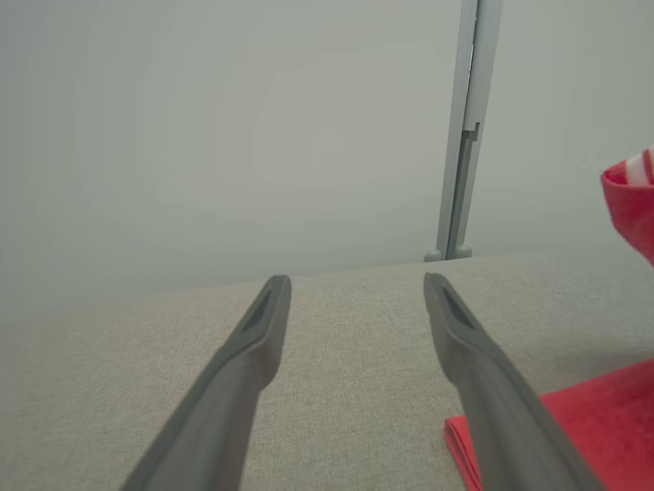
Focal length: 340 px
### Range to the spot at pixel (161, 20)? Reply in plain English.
Close to 18.8in.

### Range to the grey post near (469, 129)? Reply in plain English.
Close to 24.6in.

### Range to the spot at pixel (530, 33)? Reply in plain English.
Close to 21.7in.

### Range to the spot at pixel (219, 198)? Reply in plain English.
Close to 23.6in.

